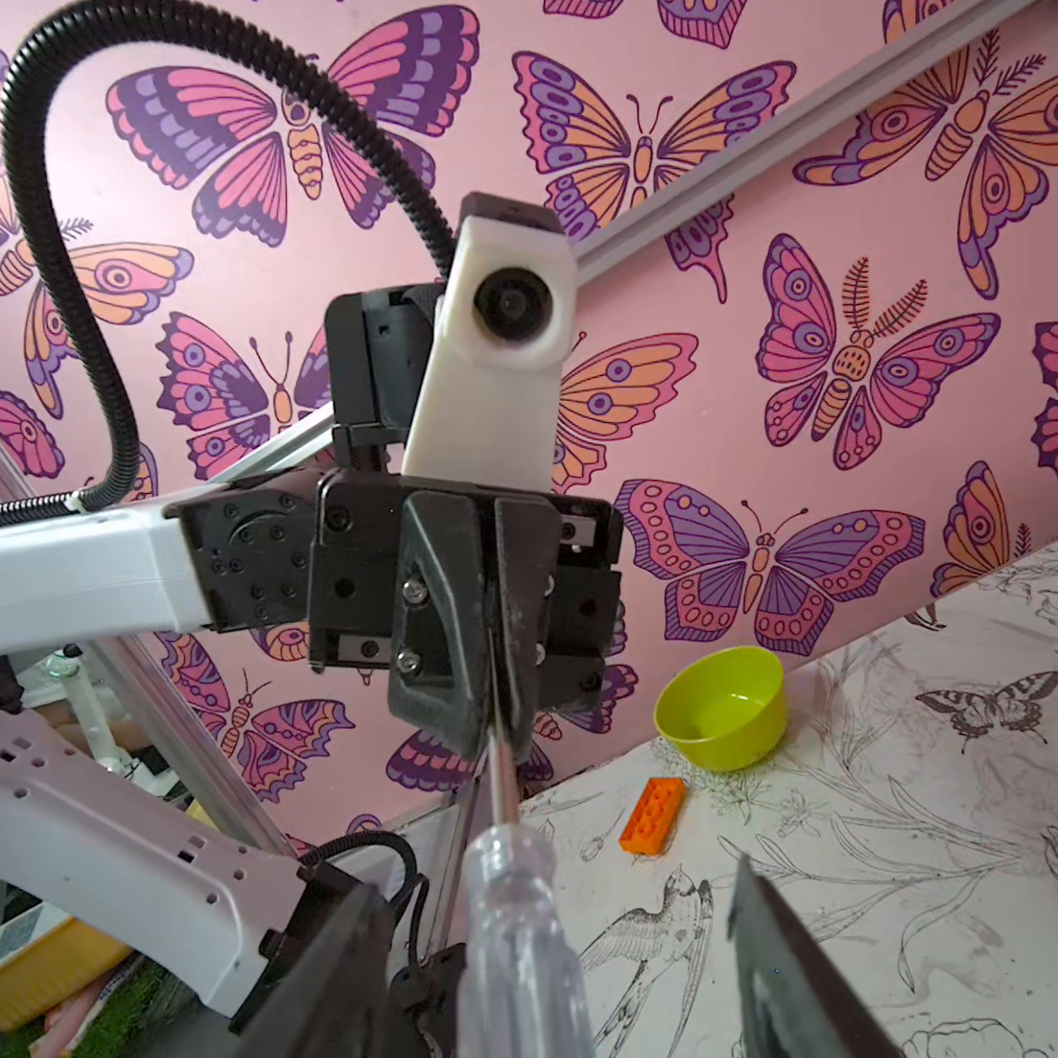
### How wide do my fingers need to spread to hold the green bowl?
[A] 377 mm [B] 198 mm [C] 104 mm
C

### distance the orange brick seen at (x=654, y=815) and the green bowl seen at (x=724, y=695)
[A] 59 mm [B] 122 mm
B

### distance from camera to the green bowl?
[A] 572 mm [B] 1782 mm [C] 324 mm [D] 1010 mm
A

